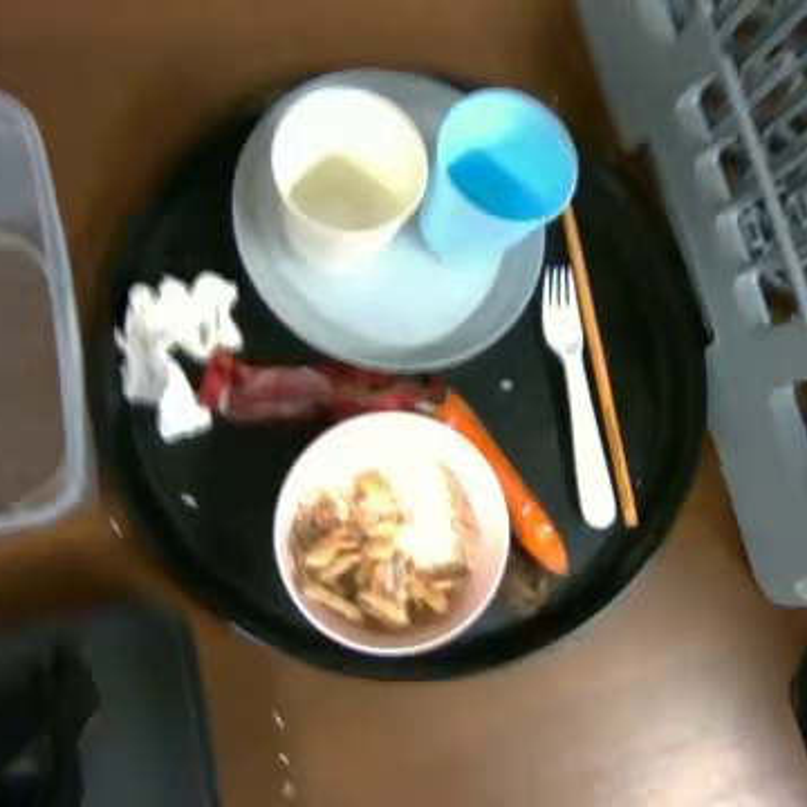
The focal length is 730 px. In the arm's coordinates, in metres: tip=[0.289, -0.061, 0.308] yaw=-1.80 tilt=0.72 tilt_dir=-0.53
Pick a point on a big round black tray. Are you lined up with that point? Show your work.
Big round black tray: pixel (218, 550)
Spot straight below the gripper: (305, 592)
Offset right in the picture ≈ -0.044 m
Offset up in the picture ≈ 0.021 m
Picture right, in the arm's axes = (cos(yaw), sin(yaw)) = (cos(-1.80), sin(-1.80)) = (-0.227, -0.974)
Picture up, in the arm's axes = (-sin(yaw), cos(yaw)) = (0.974, -0.227)
Move = offset right × picture right + offset up × picture up = -0.044 × (-0.227, -0.974) + 0.021 × (0.974, -0.227) = (0.030, 0.038) m
New position = tip + move = (0.289, -0.061) + (0.030, 0.038) = (0.319, -0.023) m
Length of the move = √(0.030² + 0.038²) = 0.048 m
Lined up (within 0.02 m)? 0.048 ≥ 0.02, so no
